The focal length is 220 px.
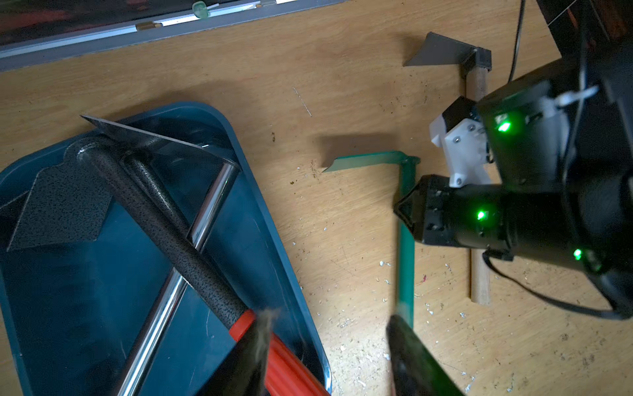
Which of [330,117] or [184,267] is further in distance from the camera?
[330,117]

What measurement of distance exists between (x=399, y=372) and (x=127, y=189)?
0.874 ft

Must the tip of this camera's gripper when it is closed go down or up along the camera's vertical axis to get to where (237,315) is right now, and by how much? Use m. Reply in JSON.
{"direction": "down", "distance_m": 0.043}

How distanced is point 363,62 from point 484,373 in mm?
460

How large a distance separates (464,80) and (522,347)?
0.391m

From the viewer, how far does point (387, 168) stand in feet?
1.090

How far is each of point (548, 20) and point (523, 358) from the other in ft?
1.806

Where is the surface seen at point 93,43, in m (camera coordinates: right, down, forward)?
(-0.328, -0.209, 0.316)

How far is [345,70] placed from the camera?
350mm

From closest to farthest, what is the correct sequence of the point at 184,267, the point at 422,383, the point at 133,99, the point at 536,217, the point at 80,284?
1. the point at 422,383
2. the point at 536,217
3. the point at 184,267
4. the point at 80,284
5. the point at 133,99

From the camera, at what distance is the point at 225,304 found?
0.633 feet

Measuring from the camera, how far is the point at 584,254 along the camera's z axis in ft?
0.393

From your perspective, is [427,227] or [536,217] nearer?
[536,217]

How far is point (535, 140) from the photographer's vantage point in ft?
0.403

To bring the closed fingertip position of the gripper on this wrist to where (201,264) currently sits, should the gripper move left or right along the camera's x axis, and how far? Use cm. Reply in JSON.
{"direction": "left", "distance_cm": 11.2}

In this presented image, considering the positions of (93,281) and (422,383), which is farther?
(93,281)

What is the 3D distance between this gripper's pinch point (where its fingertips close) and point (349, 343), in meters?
0.238

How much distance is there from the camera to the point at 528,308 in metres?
0.324

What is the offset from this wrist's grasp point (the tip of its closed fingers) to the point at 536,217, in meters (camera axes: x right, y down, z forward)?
(0.133, -0.040, 0.043)

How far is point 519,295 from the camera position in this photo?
325mm

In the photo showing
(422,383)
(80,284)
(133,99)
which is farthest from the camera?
(133,99)

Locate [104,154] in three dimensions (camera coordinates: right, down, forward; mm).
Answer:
(-222, -43, 225)

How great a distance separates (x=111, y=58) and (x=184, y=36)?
0.104m

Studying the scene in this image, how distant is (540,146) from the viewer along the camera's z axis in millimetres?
122

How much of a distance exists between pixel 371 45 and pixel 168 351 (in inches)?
19.51

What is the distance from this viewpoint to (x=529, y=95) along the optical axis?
0.120 metres

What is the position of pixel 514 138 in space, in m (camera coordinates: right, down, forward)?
(0.112, -0.033, 0.129)
